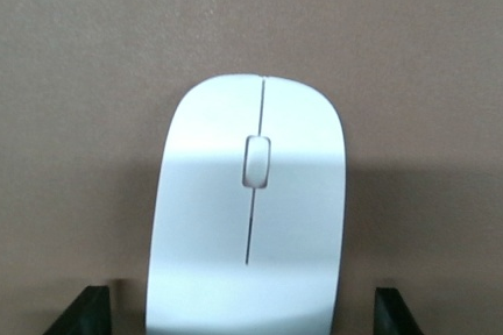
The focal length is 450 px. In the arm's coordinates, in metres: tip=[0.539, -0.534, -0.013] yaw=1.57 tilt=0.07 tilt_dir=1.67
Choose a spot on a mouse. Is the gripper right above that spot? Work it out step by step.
Mouse: pixel (247, 234)
Spot straight below the gripper: (243, 298)
Offset right in the picture: about 0.002 m
Offset up in the picture: about 0.031 m
Picture right, in the arm's axes = (cos(yaw), sin(yaw)) = (cos(1.57), sin(1.57)) = (0.001, 1.000)
Picture up, in the arm's axes = (-sin(yaw), cos(yaw)) = (-1.000, 0.001)
Move = offset right * picture right + offset up * picture up = 0.002 * (0.001, 1.000) + 0.031 * (-1.000, 0.001) = (-0.031, 0.002) m
Target = tip + move = (0.539, -0.534) + (-0.031, 0.002) = (0.508, -0.532) m
Length of the move = sqrt((-0.031)^2 + 0.002^2) = 0.031 m
Lined up (within 0.02 m)? 0.031 >= 0.02, so no
